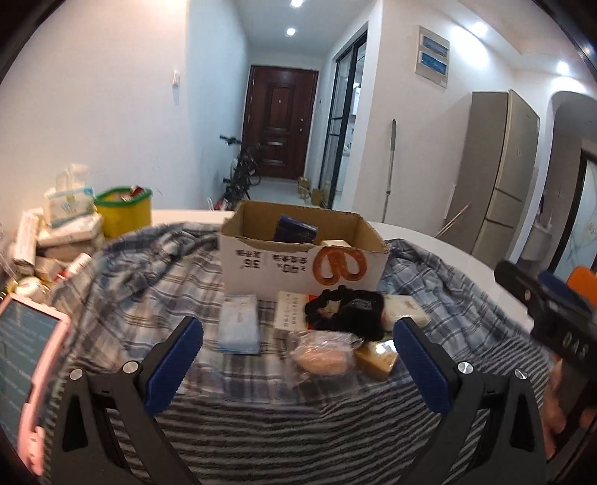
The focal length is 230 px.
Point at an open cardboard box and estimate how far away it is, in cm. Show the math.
Location: (298, 261)
Opposite edges: (220, 246), (385, 264)
Apparent span = √((385 − 220)² + (264 − 246)²) = 166 px
Real span ≈ 20.4 cm
Distance = focal length × real span ÷ apparent span = 230 × 20.4 ÷ 166 = 28.3 cm
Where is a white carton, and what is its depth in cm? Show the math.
Location: (289, 313)
Opposite edges: (275, 310), (303, 313)
Apparent span = √((303 − 275)² + (313 − 310)²) = 28 px
Real span ≈ 3.3 cm
Distance = focal length × real span ÷ apparent span = 230 × 3.3 ÷ 28 = 27.1 cm
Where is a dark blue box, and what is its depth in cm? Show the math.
Location: (294, 229)
Opposite edges: (276, 227), (314, 238)
Apparent span = √((314 − 276)² + (238 − 227)²) = 40 px
Real span ≈ 5.0 cm
Distance = focal length × real span ÷ apparent span = 230 × 5.0 ÷ 40 = 28.8 cm
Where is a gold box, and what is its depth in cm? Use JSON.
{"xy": [374, 360], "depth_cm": 21.4}
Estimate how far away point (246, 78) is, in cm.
295.9
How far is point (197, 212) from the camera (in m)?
0.556
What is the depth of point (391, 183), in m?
1.583
